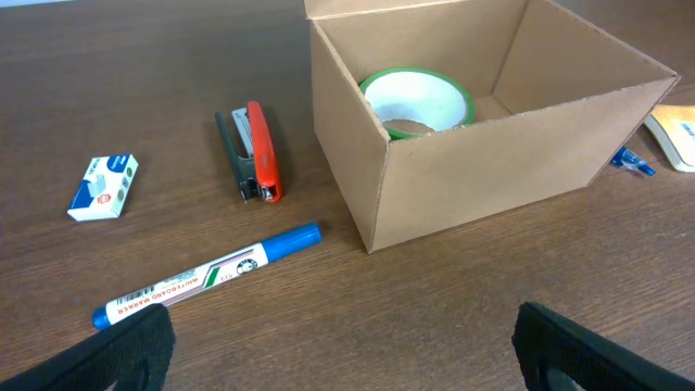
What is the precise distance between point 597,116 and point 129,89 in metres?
0.398

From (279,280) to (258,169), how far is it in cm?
8.2

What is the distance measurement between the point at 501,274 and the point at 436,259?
0.044 metres

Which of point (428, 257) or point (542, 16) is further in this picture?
point (542, 16)

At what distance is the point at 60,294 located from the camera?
0.710 ft

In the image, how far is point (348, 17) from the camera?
245 mm

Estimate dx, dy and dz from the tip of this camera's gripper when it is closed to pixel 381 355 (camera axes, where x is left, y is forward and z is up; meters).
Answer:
(-0.020, 0.106, -0.057)

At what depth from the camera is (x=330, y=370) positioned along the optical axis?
0.195 meters

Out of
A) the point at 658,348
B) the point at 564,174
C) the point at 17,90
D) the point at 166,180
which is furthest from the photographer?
the point at 17,90

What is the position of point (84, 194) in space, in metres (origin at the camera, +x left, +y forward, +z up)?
(0.187, 0.247, 0.001)

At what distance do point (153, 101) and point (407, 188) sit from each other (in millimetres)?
278

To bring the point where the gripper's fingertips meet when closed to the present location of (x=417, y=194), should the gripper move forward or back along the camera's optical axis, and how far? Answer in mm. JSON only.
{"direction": "forward", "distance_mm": 104}

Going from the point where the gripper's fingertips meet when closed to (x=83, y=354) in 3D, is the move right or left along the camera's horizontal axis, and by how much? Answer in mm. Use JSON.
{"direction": "left", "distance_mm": 49}

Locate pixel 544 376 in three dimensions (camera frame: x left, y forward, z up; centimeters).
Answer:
(-4.7, 8.3, -4.3)

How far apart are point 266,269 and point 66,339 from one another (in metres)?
0.117

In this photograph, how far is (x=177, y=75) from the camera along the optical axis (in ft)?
1.203

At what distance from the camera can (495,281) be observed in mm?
232

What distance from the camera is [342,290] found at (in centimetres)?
22.5

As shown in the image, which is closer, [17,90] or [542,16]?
[542,16]

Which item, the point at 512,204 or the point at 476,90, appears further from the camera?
the point at 476,90

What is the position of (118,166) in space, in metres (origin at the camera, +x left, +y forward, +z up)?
(0.173, 0.263, 0.022)

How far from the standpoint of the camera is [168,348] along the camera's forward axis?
9.4 centimetres

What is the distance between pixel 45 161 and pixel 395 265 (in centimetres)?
29.5

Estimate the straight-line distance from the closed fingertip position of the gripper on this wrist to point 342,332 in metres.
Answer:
0.122

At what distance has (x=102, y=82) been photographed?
35.6 cm

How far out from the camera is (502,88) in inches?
13.71

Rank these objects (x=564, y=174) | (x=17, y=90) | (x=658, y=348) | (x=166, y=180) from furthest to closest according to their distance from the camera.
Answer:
(x=17, y=90) > (x=166, y=180) > (x=564, y=174) > (x=658, y=348)
